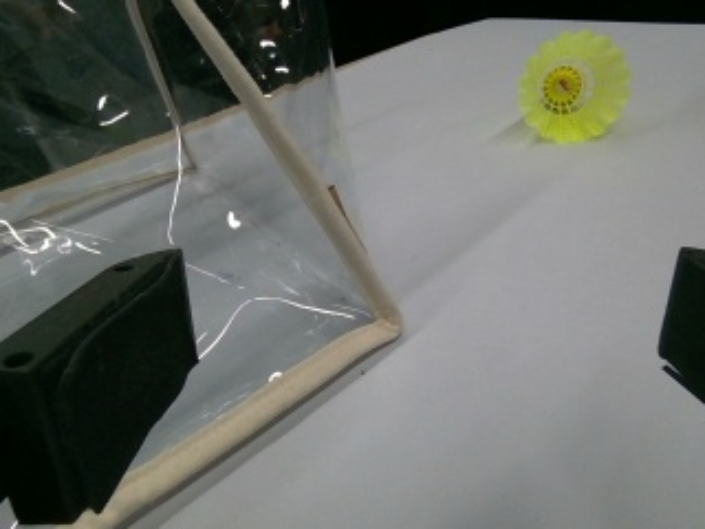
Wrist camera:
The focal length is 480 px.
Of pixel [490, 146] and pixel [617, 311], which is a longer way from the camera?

Pixel [490, 146].

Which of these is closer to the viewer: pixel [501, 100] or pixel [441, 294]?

Pixel [441, 294].

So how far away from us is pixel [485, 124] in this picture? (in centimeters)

34.5 centimetres.

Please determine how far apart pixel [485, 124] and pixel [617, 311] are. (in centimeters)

21.0 centimetres.

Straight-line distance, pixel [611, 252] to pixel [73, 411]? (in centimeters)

20.7 centimetres.

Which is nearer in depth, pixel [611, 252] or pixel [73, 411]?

Pixel [73, 411].

